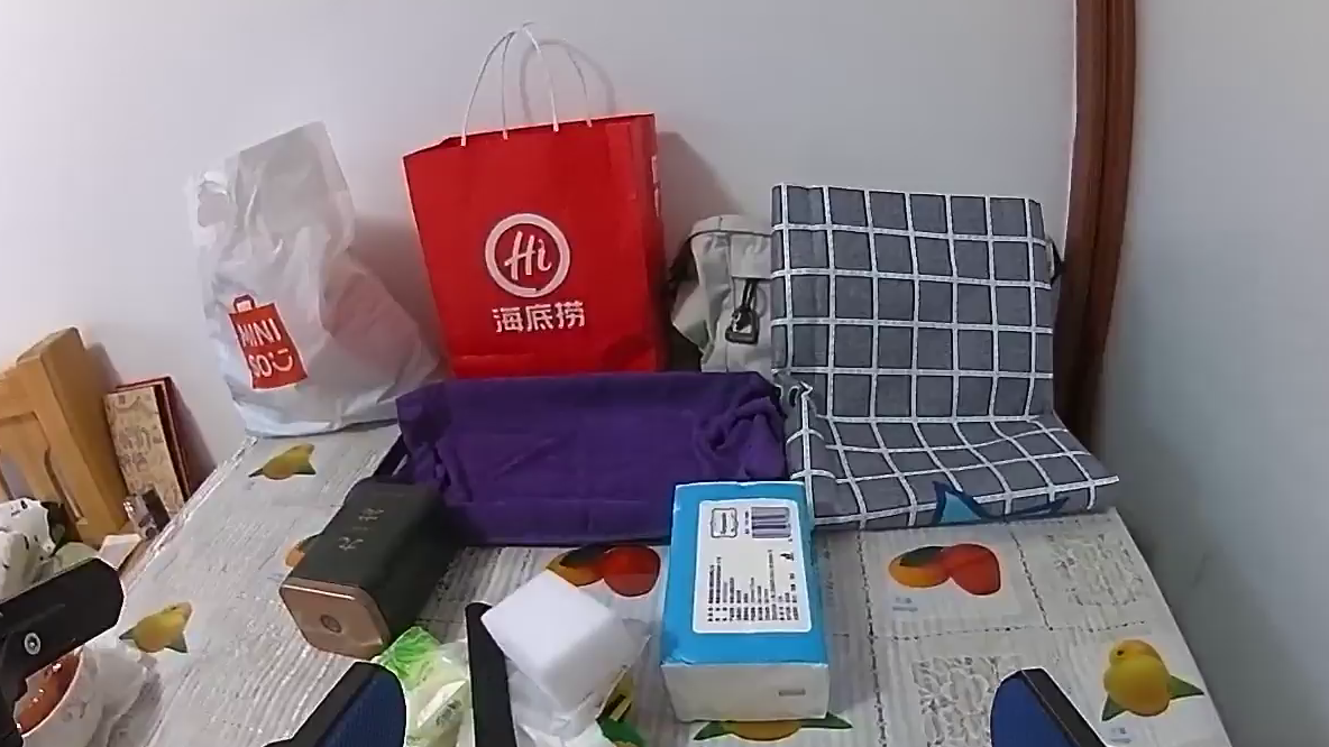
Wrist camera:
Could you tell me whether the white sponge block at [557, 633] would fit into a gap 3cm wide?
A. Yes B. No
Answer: B
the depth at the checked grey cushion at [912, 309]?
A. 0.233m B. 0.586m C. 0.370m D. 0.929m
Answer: B
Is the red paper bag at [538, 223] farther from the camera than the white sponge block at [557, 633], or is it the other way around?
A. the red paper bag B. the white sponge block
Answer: A
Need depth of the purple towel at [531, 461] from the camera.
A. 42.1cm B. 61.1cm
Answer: B
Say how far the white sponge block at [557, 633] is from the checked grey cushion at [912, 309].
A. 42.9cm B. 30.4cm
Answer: A
